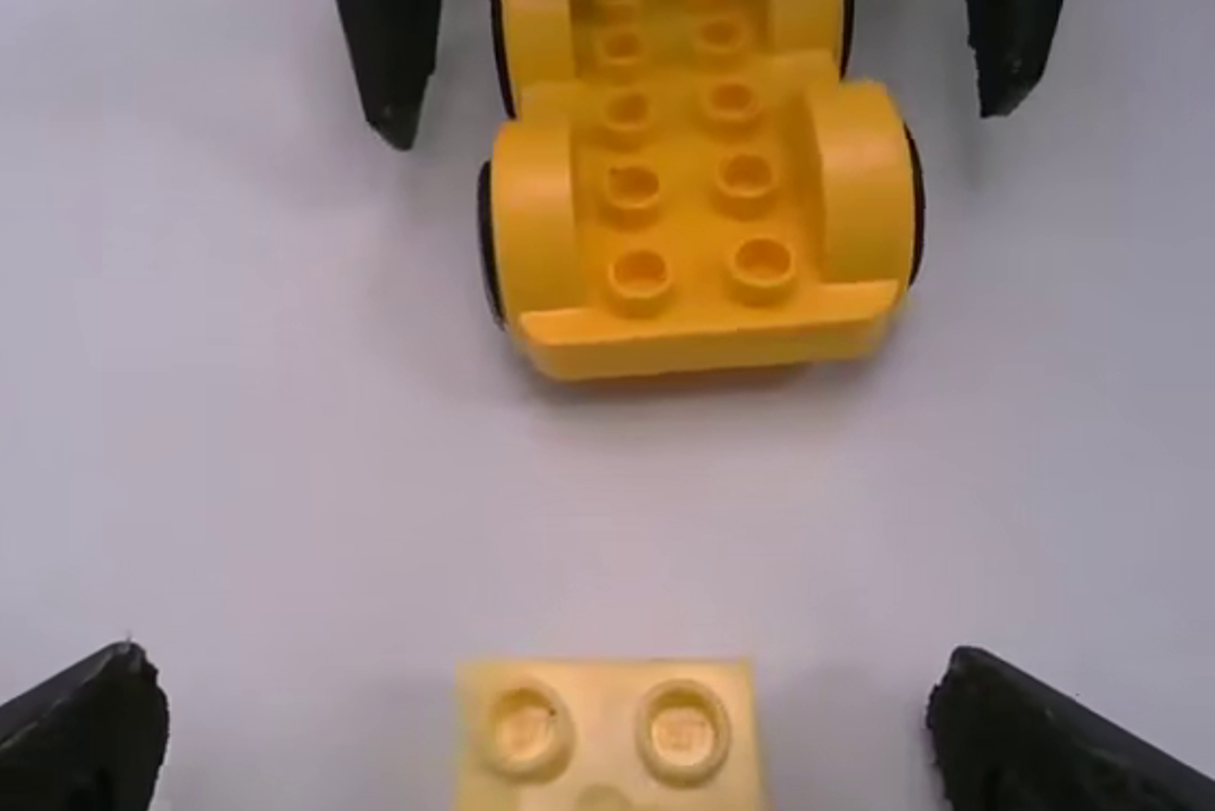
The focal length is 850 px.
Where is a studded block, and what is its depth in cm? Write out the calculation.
Position in the image: (607, 785)
Edge pixels: (457, 781), (766, 781)
Size in the image = 766 - 457 = 309 px
Real size ≈ 3.1 cm
Distance from the camera = focal length * real size / size in the image = 850 * 3.1 / 309 = 8.5 cm
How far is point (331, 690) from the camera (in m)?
0.11
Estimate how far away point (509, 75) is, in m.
0.15
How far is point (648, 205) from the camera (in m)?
0.12
